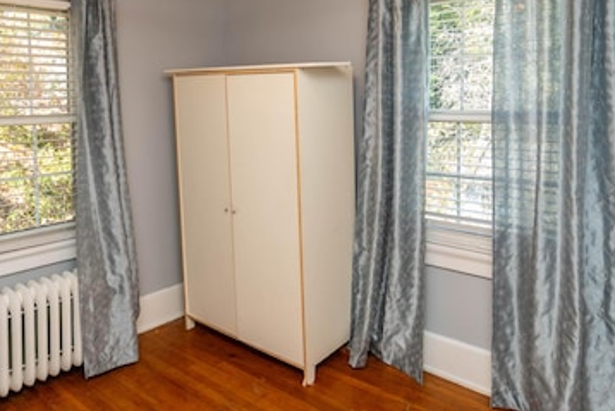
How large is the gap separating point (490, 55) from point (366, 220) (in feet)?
3.54

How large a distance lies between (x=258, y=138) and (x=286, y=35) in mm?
948

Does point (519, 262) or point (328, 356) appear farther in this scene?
point (328, 356)

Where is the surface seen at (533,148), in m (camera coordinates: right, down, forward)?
(1.02, -0.26, 2.43)

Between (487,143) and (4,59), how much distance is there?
8.31 feet

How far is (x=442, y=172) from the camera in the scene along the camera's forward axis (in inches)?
113

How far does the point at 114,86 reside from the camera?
2.85 m

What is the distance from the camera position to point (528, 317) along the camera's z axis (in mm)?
2524

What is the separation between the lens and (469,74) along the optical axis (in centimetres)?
271

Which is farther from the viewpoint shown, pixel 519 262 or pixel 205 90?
pixel 205 90

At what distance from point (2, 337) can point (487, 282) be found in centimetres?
247

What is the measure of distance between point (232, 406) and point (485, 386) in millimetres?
1312

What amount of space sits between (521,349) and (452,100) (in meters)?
1.28

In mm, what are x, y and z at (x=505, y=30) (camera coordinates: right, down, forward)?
(907, -810, 2423)

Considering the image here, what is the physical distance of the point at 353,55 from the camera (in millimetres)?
3059

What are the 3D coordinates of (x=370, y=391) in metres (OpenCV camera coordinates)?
(0.32, 0.97, 2.82)

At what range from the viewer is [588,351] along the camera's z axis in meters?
2.38

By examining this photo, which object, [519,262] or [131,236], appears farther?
[131,236]

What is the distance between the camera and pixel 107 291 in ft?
9.70

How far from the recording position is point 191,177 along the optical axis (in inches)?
128

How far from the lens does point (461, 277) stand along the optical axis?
2855 mm
